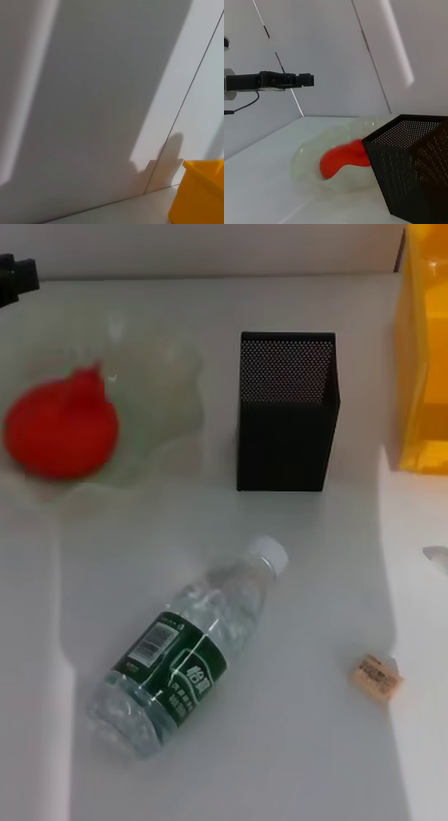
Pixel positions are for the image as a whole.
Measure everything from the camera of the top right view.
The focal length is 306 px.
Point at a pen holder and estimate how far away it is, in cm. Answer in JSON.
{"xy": [414, 177], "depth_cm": 32.6}
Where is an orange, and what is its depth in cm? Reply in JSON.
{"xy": [341, 158], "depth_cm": 52.2}
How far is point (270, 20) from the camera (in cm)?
95.5
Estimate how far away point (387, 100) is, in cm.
71.6
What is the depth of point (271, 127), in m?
1.046
